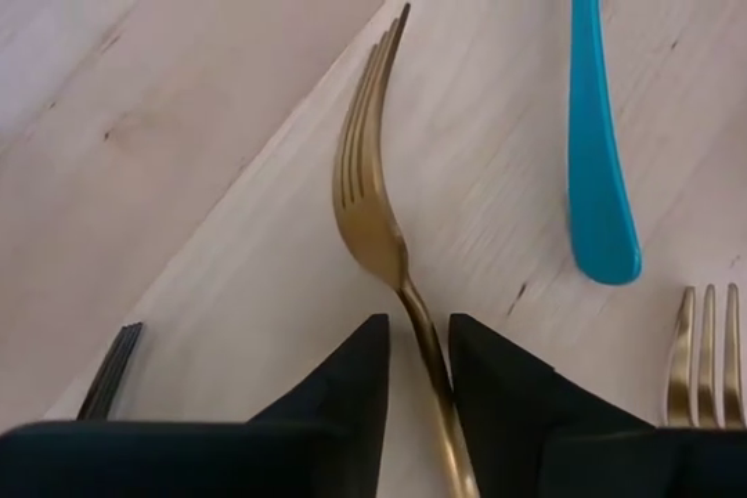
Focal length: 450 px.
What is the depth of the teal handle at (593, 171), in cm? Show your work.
True size ≈ 6.2 cm
Opposite edges: (571, 41), (612, 284)
Size in the image = sqrt((612 - 571)^2 + (284 - 41)^2) = 246 px
Distance = focal length * true size / size in the image = 450 * 6.2 / 246 = 11.3 cm
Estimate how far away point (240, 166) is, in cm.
10.7
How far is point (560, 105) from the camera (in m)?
0.114
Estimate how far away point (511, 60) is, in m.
0.113
